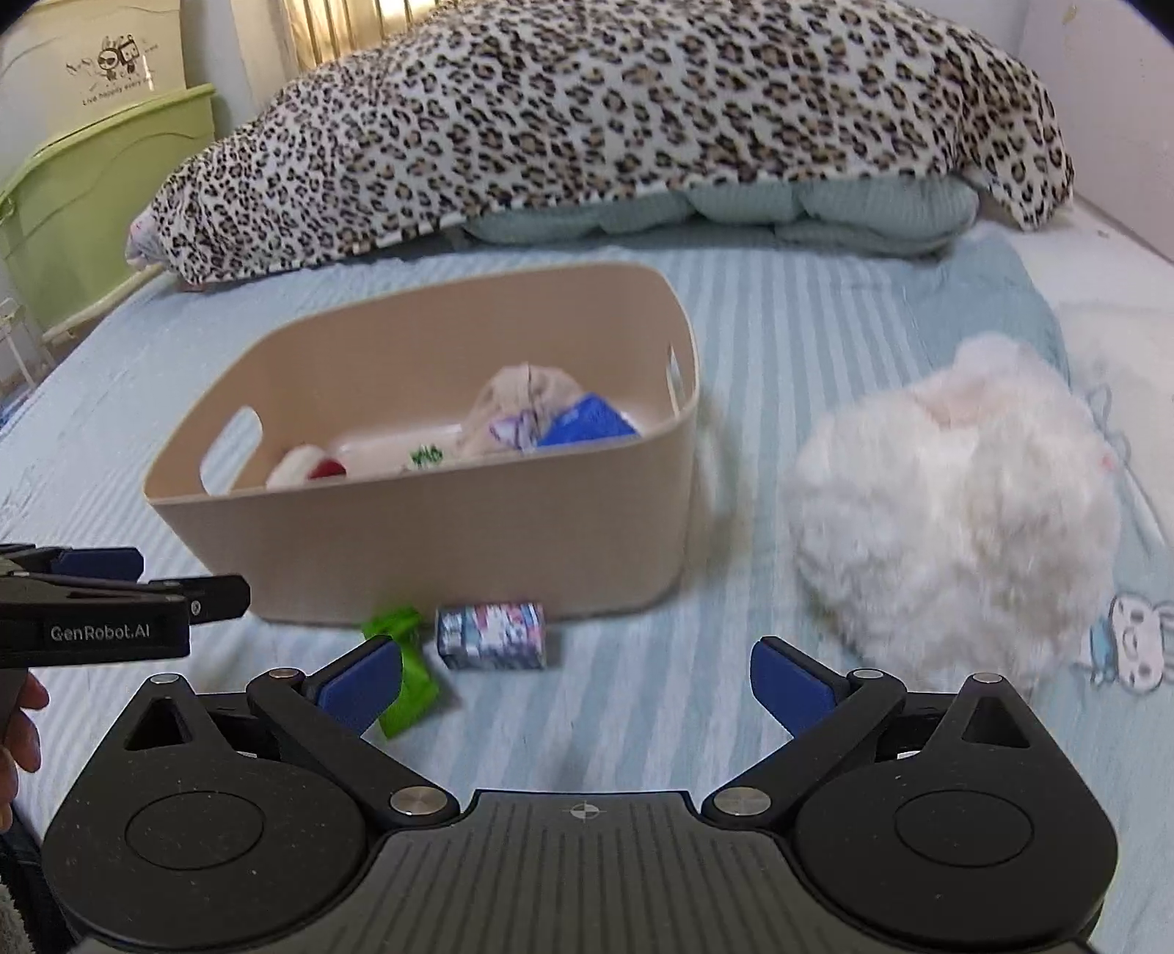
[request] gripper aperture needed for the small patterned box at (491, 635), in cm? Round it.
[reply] 3 centimeters.
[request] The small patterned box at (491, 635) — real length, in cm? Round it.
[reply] 5 centimeters.
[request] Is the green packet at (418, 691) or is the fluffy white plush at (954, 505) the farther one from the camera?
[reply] The green packet.
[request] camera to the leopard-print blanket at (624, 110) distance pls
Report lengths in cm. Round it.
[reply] 48 centimeters.
